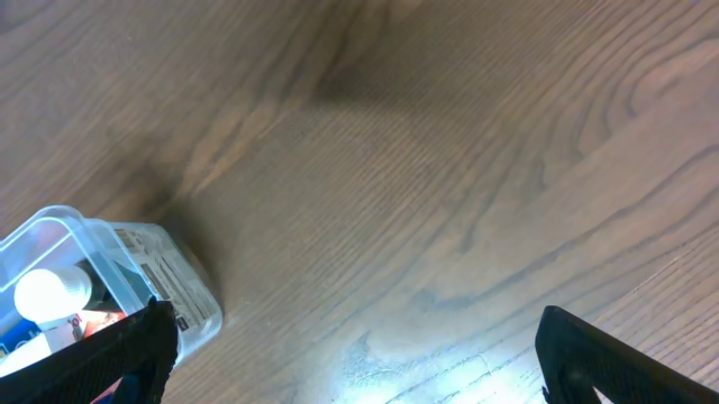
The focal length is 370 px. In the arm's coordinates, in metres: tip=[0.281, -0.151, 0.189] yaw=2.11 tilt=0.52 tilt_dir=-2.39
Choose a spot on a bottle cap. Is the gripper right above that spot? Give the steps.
Bottle cap: at (47, 294)
Where the gripper would land: (387, 263)
Offset right in the picture ≈ -0.181 m
Offset up in the picture ≈ -0.011 m
Picture right, in the arm's axes = (cos(yaw), sin(yaw)) = (cos(2.11), sin(2.11)) = (-0.513, 0.858)
Picture up, in the arm's axes = (-sin(yaw), cos(yaw)) = (-0.858, -0.513)
Move = offset right × picture right + offset up × picture up = -0.181 × (-0.513, 0.858) + (-0.011) × (-0.858, -0.513) = (0.102, -0.150) m
New position = tip + move = (0.281, -0.151) + (0.102, -0.150) = (0.383, -0.301) m
Distance to move = √(0.102² + (-0.150)²) = 0.181 m
Lined up (within 0.02 m)? 0.181 ≥ 0.02, so no
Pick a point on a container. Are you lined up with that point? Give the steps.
Container: at (169, 269)
Where the gripper would land: (387, 263)
Offset right in the picture ≈ -0.160 m
Offset up in the picture ≈ -0.004 m
Picture right, in the arm's axes = (cos(yaw), sin(yaw)) = (cos(2.11), sin(2.11)) = (-0.513, 0.858)
Picture up, in the arm's axes = (-sin(yaw), cos(yaw)) = (-0.858, -0.513)
Move = offset right × picture right + offset up × picture up = -0.160 × (-0.513, 0.858) + (-0.004) × (-0.858, -0.513) = (0.086, -0.135) m
New position = tip + move = (0.281, -0.151) + (0.086, -0.135) = (0.367, -0.286) m
Distance to move = √(0.086² + (-0.135)²) = 0.160 m
Lined up (within 0.02 m)? 0.160 ≥ 0.02, so no
